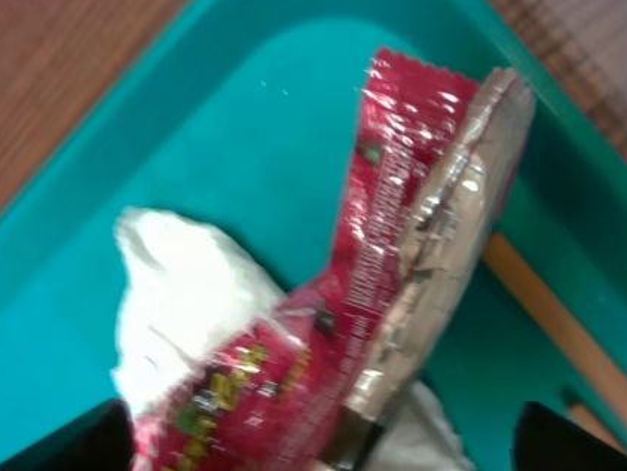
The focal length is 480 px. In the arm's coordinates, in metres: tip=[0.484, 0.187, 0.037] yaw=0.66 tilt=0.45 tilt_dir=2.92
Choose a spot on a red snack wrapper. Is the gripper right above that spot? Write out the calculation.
Red snack wrapper: at (234, 437)
Where the gripper would land: (319, 427)
Gap right in the picture: about -0.024 m
Gap up in the picture: about -0.009 m
Picture right, in the arm's axes = (cos(yaw), sin(yaw)) = (cos(0.66), sin(0.66)) = (0.790, 0.613)
Picture up, in the arm's axes = (-sin(yaw), cos(yaw)) = (-0.613, 0.790)
Move = gap right * picture right + gap up * picture up = -0.024 * (0.790, 0.613) + (-0.009) * (-0.613, 0.790) = (-0.013, -0.022) m
Goal = tip + move = (0.484, 0.187) + (-0.013, -0.022) = (0.471, 0.165) m
Distance to move = sqrt((-0.013)^2 + (-0.022)^2) = 0.026 m
Lined up (within 0.02 m)? 0.026 >= 0.02, so no
